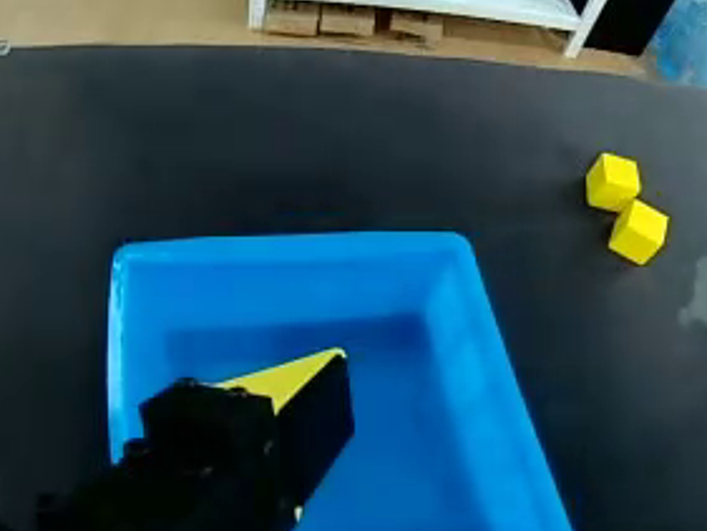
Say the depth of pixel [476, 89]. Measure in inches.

Around 16.4 inches

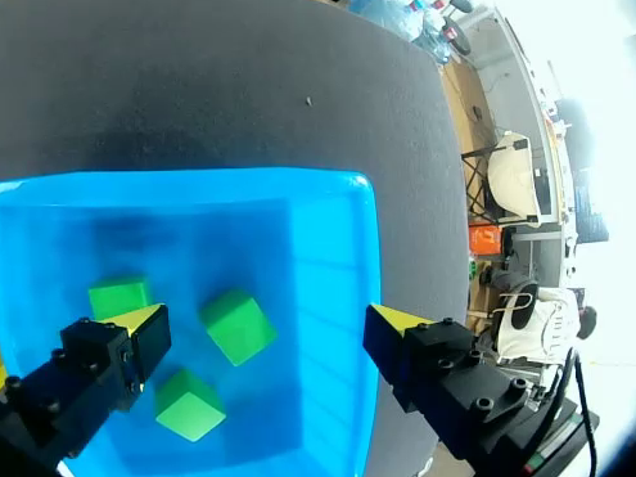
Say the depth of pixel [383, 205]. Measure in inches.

Around 8.9 inches

